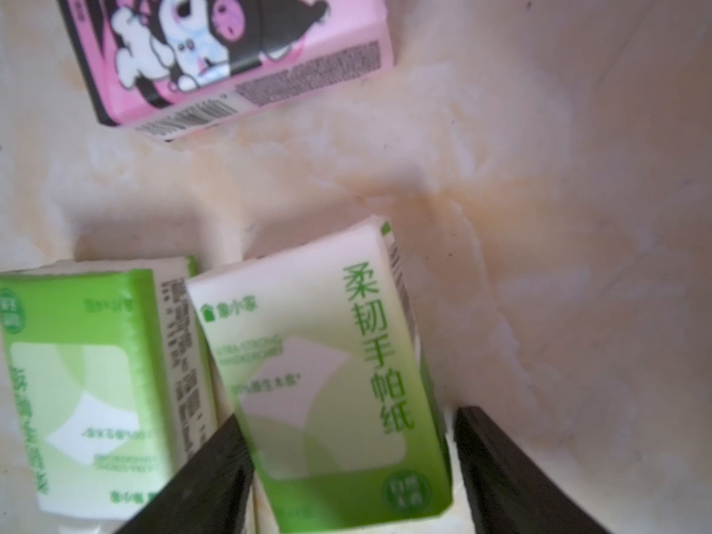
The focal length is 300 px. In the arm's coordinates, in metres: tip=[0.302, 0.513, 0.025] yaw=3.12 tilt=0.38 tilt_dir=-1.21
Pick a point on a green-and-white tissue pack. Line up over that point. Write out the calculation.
Green-and-white tissue pack: pixel (102, 340)
Where the gripper would land: (353, 434)
Error right in the picture ≈ -0.065 m
Error up in the picture ≈ 0.033 m
Picture right, in the arm's axes = (cos(yaw), sin(yaw)) = (cos(3.12), sin(3.12)) = (-1.000, 0.022)
Picture up, in the arm's axes = (-sin(yaw), cos(yaw)) = (-0.022, -1.000)
Move = error right × picture right + error up × picture up = -0.065 × (-1.000, 0.022) + 0.033 × (-0.022, -1.000) = (0.064, -0.034) m
Target = tip + move = (0.302, 0.513) + (0.064, -0.034) = (0.366, 0.479) m
Length of the move = √(0.064² + (-0.034)²) = 0.072 m
Lined up to begin with (within 0.02 m)? 0.072 ≥ 0.02, so no
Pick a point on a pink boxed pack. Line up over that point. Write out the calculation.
Pink boxed pack: pixel (182, 63)
Where the gripper would land: (353, 434)
Error right in the picture ≈ -0.036 m
Error up in the picture ≈ 0.095 m
Picture right, in the arm's axes = (cos(yaw), sin(yaw)) = (cos(3.12), sin(3.12)) = (-1.000, 0.022)
Picture up, in the arm's axes = (-sin(yaw), cos(yaw)) = (-0.022, -1.000)
Move = error right × picture right + error up × picture up = -0.036 × (-1.000, 0.022) + 0.095 × (-0.022, -1.000) = (0.034, -0.096) m
Target = tip + move = (0.302, 0.513) + (0.034, -0.096) = (0.336, 0.417) m
Length of the move = √(0.034² + (-0.096)²) = 0.102 m
Lined up to begin with (within 0.02 m)? 0.102 ≥ 0.02, so no
